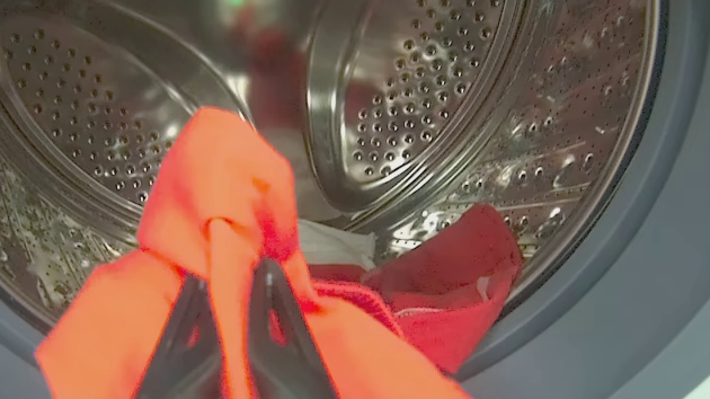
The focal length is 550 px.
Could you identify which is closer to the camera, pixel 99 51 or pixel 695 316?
pixel 695 316

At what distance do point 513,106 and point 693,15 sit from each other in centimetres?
35.3

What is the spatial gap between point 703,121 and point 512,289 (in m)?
0.12

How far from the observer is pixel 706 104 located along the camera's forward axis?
20.3 centimetres

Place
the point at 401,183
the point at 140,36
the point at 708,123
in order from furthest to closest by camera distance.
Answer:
the point at 401,183
the point at 140,36
the point at 708,123

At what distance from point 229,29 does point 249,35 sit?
0.02 metres

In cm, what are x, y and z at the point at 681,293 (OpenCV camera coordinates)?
(11.4, 3.4, 21.9)

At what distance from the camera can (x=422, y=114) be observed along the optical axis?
564mm

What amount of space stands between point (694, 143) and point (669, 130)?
1.1 cm

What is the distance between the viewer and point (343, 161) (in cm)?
56.2

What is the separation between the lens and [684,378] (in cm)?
22.7

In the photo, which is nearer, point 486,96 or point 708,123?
point 708,123

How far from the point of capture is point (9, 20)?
44.1 centimetres

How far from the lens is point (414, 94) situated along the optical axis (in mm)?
550

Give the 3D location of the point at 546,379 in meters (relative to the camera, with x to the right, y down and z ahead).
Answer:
(0.081, 0.079, 0.254)

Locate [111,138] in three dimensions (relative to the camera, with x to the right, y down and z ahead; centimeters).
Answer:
(-23.8, -6.1, 50.9)

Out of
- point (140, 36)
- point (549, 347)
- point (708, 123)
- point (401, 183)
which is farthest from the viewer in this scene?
point (401, 183)

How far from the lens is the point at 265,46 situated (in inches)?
19.51

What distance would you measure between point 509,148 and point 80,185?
41.6cm

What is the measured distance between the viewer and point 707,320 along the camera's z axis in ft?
0.70

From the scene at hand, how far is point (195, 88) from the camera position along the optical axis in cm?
50.0

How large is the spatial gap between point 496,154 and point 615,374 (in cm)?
33.8

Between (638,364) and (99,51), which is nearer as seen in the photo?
(638,364)
